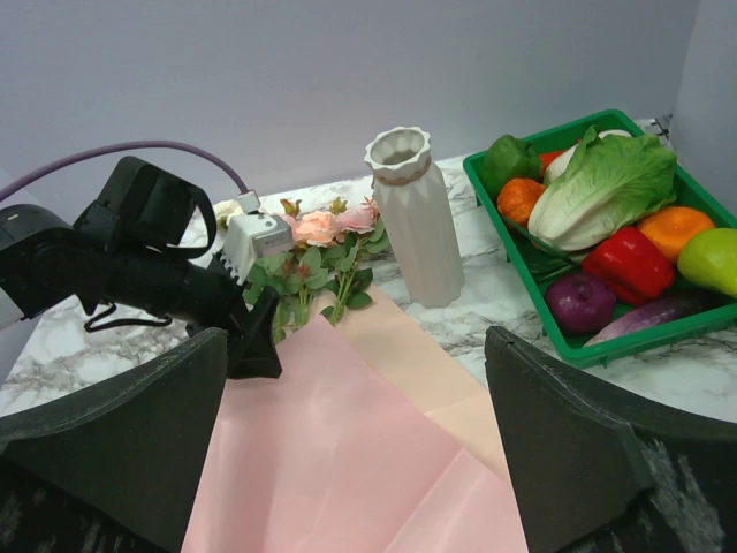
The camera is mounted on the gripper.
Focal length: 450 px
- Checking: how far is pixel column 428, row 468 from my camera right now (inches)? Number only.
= 19.4
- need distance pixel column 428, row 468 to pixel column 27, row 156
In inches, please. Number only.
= 35.4
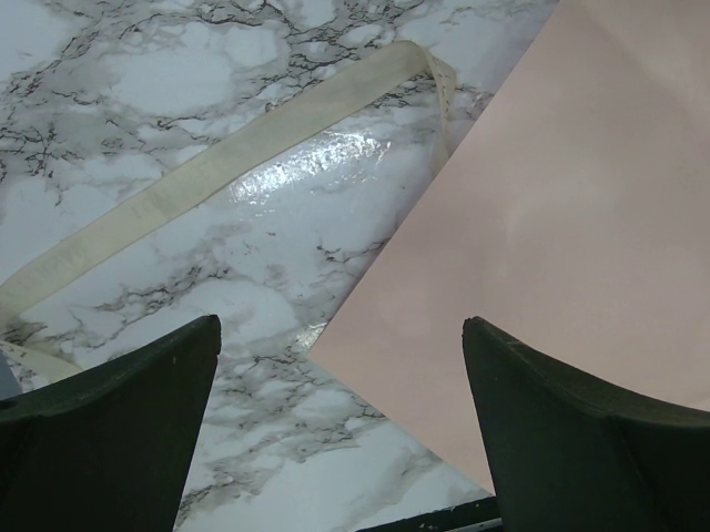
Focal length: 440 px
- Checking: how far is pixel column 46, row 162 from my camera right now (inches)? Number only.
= 11.1
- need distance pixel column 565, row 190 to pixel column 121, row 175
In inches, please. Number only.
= 11.3
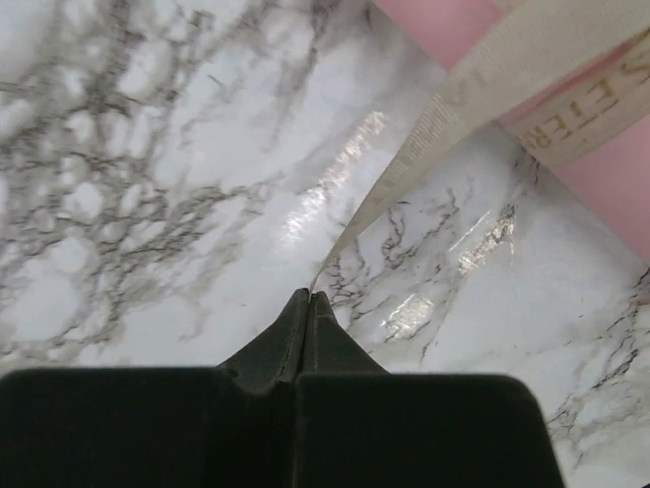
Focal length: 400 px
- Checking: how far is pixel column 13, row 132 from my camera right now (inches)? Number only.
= 9.7
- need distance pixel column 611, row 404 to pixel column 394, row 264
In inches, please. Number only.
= 5.5
